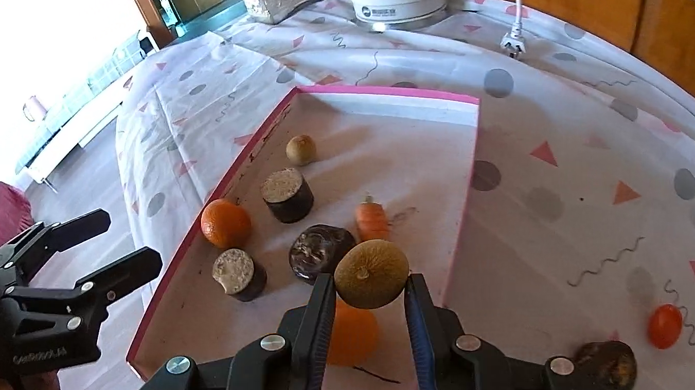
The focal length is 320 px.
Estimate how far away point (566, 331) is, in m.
0.160
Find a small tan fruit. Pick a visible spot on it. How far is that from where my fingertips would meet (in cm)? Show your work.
Where the fingertips would meet: pixel (371, 285), depth ≈ 12.9 cm
Small tan fruit: pixel (371, 274), depth ≈ 11.0 cm
Ahead = object depth − fingertip depth = 11.0 − 12.9 = -1.9 cm
Right of the fingertips ≈ 0.0 cm
Down from the fingertips ≈ -0.9 cm
Straight-line distance = √(ahead² + right² + down²) = √((-1.9)² + 0.0² + (-0.9)²) = 2.1 cm
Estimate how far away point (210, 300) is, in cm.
21.1
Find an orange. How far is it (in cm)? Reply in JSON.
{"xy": [226, 223], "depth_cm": 21.1}
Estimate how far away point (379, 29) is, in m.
0.428
